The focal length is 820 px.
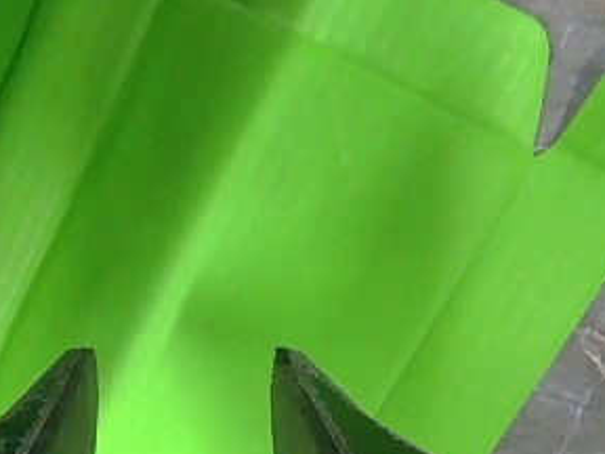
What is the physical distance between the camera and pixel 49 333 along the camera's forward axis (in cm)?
17.6

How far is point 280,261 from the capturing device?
17.4 centimetres

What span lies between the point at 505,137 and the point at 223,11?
0.200 feet

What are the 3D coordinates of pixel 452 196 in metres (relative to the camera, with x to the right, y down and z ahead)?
(0.029, -0.006, 0.170)

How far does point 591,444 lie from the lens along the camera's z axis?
0.18 metres

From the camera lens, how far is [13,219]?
172mm

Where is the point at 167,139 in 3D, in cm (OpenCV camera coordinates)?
(-2.8, -1.8, 17.1)

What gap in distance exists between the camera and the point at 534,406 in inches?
6.97

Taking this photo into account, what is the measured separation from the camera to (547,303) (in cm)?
17.2

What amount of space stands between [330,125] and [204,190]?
2.9 centimetres

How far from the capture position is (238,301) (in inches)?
6.91

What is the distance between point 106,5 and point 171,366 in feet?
0.26

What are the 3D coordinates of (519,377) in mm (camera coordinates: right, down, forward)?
(44, 31, 175)

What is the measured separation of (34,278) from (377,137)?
0.257 ft

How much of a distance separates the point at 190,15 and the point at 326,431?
0.320 feet

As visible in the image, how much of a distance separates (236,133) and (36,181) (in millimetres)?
44

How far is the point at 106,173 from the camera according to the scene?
0.17 metres

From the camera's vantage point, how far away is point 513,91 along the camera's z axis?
16.6cm
